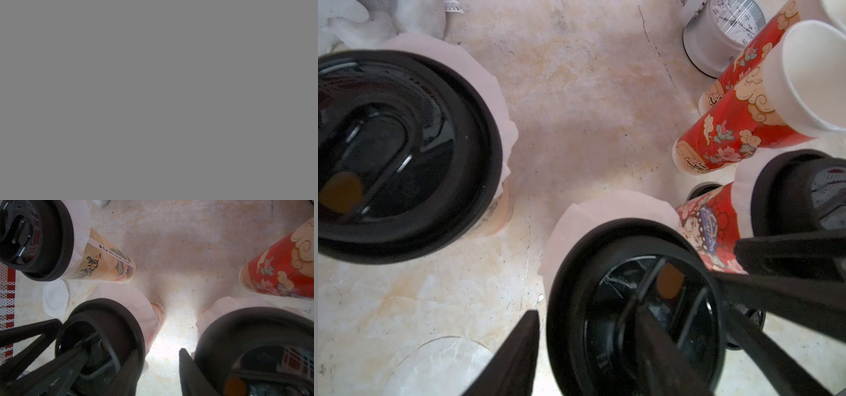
range delta the surface at column 175, row 279 minus the cream cup near column 105, row 262 - 88 millimetres
viewer distance to the surface at column 192, row 386 - 65 millimetres
camera-nearest of the surface at column 51, row 376 and the surface at column 94, row 266 - the surface at column 51, row 376
